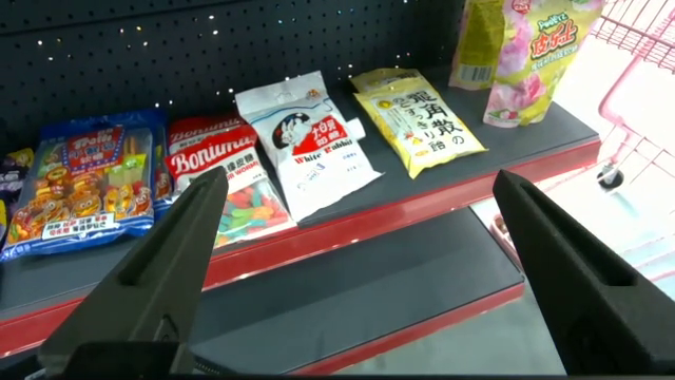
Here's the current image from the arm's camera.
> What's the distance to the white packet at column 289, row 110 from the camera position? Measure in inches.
Its depth is about 20.3 in.
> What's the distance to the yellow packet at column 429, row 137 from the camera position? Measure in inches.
Its depth is about 20.1 in.
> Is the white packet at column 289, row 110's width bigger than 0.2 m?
no
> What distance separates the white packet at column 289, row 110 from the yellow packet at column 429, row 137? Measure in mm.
It's about 212 mm.
